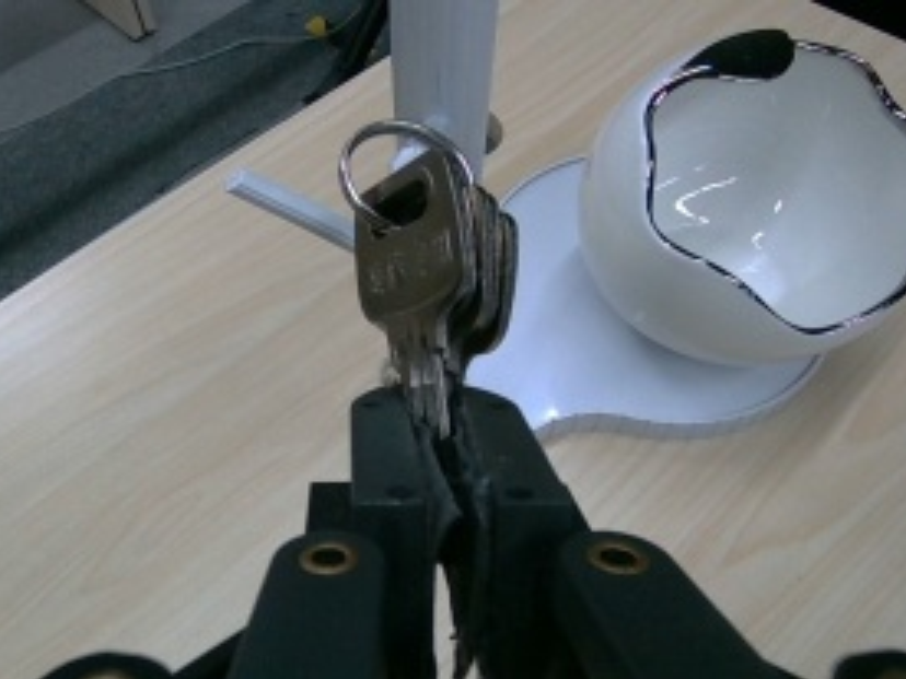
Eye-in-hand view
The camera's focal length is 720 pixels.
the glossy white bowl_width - 13.7 centimeters
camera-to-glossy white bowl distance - 32.5 centimeters
